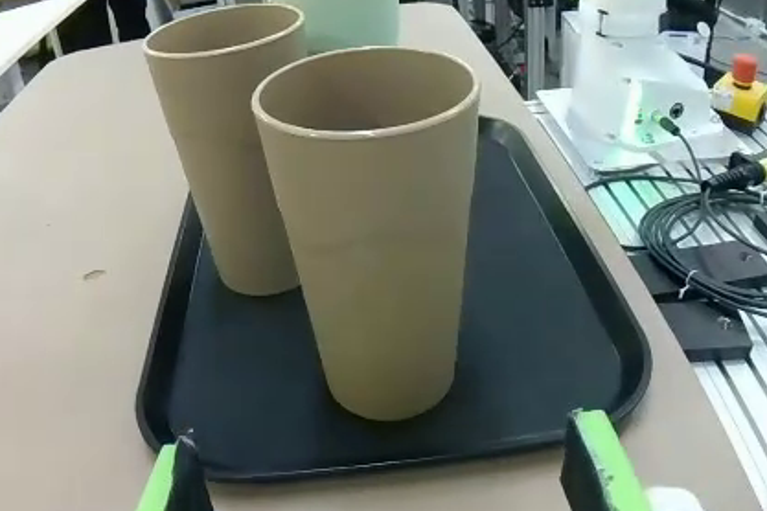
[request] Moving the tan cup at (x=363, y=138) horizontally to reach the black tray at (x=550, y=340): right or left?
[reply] right
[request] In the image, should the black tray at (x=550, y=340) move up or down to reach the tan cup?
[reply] up
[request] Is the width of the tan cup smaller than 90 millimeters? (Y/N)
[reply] Y
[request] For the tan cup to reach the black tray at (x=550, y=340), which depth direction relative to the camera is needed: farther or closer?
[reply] farther
